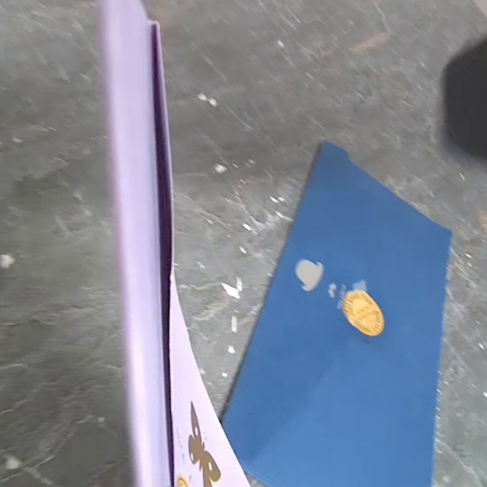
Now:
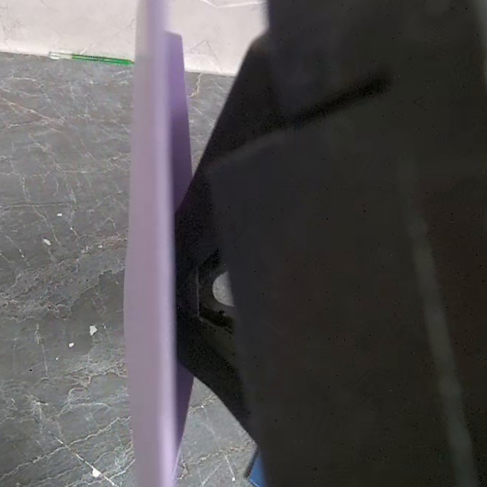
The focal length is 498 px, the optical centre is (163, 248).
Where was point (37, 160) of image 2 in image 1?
out of view
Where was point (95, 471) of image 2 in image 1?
[11, 463]
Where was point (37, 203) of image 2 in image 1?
out of view
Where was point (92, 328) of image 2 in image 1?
[6, 260]
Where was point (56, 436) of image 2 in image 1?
out of view
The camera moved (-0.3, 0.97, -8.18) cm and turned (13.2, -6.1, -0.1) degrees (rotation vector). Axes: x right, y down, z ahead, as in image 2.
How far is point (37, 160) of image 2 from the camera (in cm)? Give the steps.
Same point in image 1: out of view, so can't triangulate
Depth ≈ 38.4 cm
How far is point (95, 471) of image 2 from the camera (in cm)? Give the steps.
Same point in image 1: (11, 463)
Lens distortion: small, but non-square pixels can throw off triangulation
Depth ≈ 24.6 cm
